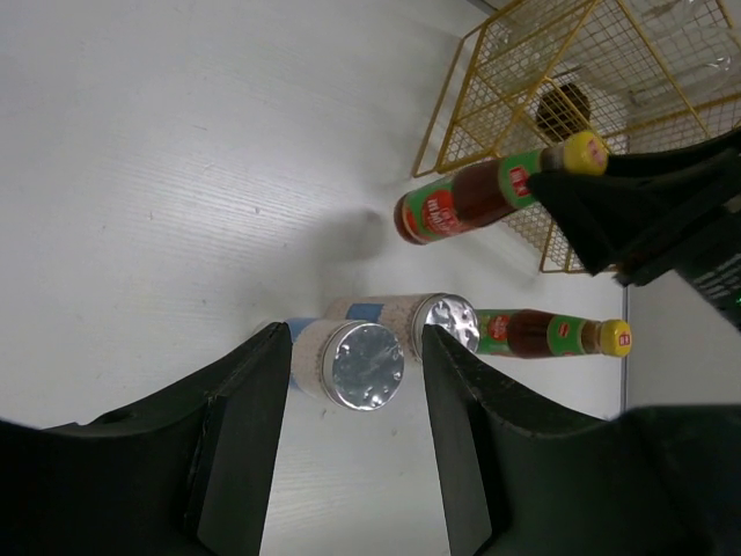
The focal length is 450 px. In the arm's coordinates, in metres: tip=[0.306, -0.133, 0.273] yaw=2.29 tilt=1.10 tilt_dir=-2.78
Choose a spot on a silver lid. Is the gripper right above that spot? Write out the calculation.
Silver lid: at (364, 356)
Going straight down, the gripper lands at: (184, 332)
Offset right in the image ≈ 0.078 m
Offset up in the image ≈ -0.016 m
Image right, in the arm's axes = (cos(yaw), sin(yaw)) = (cos(2.29), sin(2.29)) = (-0.659, 0.752)
Image up, in the arm's axes = (-sin(yaw), cos(yaw)) = (-0.752, -0.659)
Move = offset right · image right + offset up · image up = 0.078 · (-0.659, 0.752) + (-0.016) · (-0.752, -0.659) = (-0.039, 0.069) m
Goal = tip + move = (0.306, -0.133) + (-0.039, 0.069) = (0.267, -0.064) m
Distance to move = √((-0.039)² + 0.069²) = 0.079 m
Lined up (within 0.02 m)? 0.079 ≥ 0.02, so no
